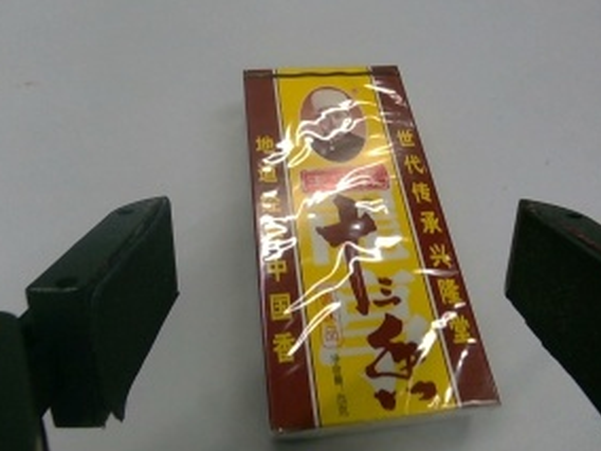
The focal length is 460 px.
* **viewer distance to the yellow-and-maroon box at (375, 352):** 12 cm
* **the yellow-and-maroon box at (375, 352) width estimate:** 6 cm
